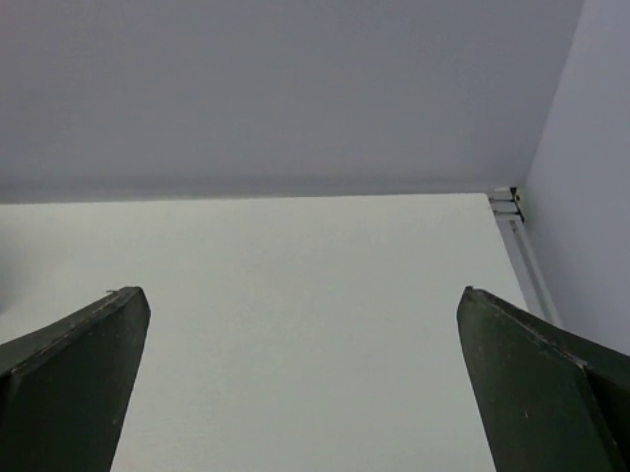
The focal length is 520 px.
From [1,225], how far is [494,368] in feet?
2.840

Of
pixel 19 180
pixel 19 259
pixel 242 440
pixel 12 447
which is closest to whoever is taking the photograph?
pixel 12 447

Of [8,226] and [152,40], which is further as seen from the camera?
[8,226]

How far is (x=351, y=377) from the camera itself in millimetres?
604

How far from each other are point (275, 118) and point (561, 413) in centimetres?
69.7

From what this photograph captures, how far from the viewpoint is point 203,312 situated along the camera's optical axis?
2.207ft

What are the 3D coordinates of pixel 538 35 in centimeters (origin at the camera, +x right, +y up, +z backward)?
(27.8, 25.1, -65.0)

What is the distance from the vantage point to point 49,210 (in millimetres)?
820

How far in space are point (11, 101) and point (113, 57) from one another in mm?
186

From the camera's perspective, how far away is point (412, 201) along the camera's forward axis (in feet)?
2.659

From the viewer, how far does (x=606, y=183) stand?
1.930 feet

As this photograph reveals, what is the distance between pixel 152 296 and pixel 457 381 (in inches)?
15.69

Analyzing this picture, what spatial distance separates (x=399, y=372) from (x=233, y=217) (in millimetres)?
346

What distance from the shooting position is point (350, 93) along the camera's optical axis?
718mm

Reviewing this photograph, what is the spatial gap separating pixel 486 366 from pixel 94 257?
0.718m

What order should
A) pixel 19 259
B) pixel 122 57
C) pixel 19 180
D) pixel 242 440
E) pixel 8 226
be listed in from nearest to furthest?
1. pixel 242 440
2. pixel 122 57
3. pixel 19 259
4. pixel 8 226
5. pixel 19 180

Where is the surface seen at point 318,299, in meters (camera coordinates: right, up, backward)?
(0.004, -0.083, -0.684)

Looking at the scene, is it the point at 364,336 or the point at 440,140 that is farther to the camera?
the point at 440,140

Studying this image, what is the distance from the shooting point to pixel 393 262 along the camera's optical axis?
726 millimetres

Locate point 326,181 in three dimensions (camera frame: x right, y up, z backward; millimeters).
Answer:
(18, 87, -837)

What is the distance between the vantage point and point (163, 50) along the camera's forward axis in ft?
2.217

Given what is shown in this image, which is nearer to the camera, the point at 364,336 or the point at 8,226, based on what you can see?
the point at 364,336

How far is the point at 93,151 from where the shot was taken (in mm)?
804
